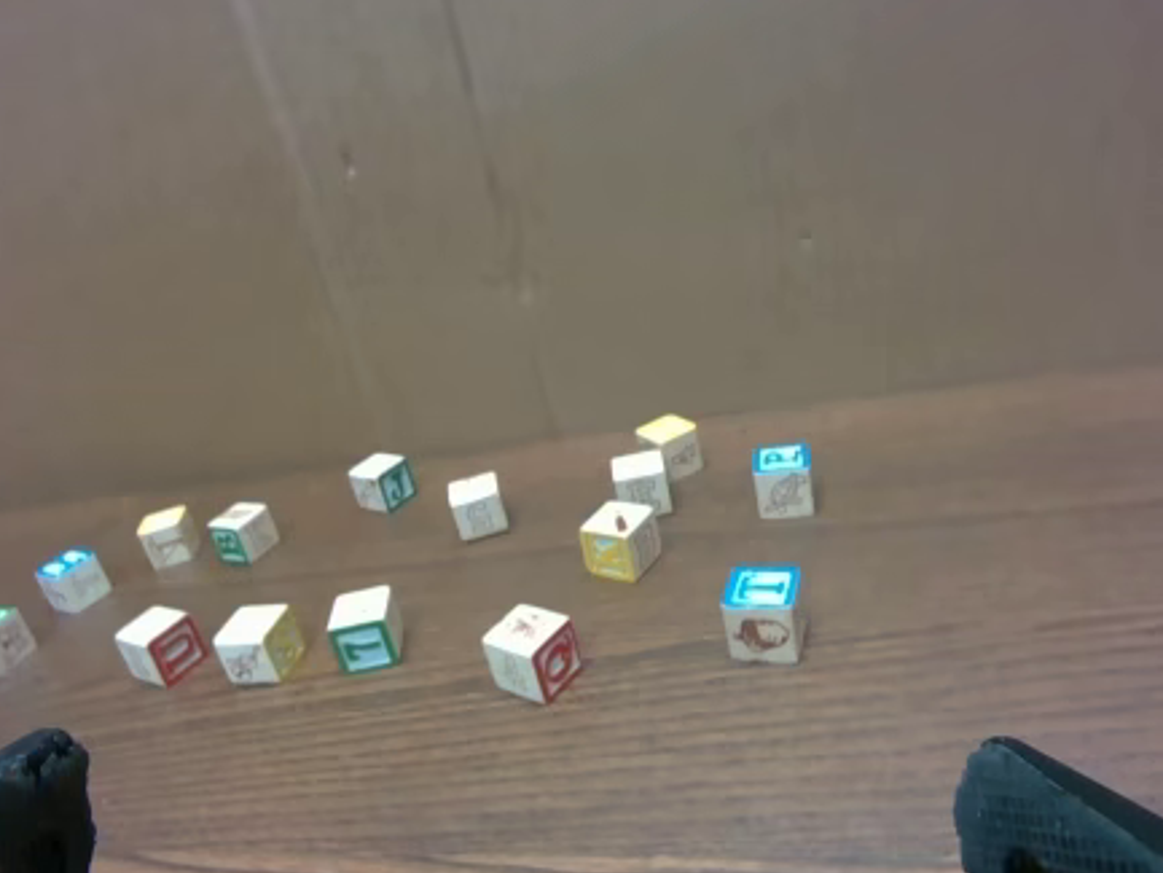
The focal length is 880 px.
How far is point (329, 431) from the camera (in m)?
0.710
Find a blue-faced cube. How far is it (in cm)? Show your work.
Pixel: (758, 600)
Opposite edges: (764, 568), (764, 662)
Size in the image = 662 - 568 = 94 px
Actual size ~ 4.1 cm
Depth = focal length * actual size / size in the image = 880 * 4.1 / 94 = 38.4 cm
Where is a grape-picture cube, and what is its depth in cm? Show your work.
Pixel: (259, 640)
Opposite edges: (213, 644), (304, 644)
Size in the image = 304 - 213 = 91 px
Actual size ~ 4.6 cm
Depth = focal length * actual size / size in the image = 880 * 4.6 / 91 = 44.5 cm
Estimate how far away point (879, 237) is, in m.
0.554
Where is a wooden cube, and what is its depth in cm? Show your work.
Pixel: (533, 654)
Opposite edges: (500, 686), (569, 617)
Size in the image = sqrt((569 - 500)**2 + (686 - 617)**2) = 98 px
Actual size ~ 4.5 cm
Depth = focal length * actual size / size in the image = 880 * 4.5 / 98 = 40.4 cm
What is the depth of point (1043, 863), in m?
0.080
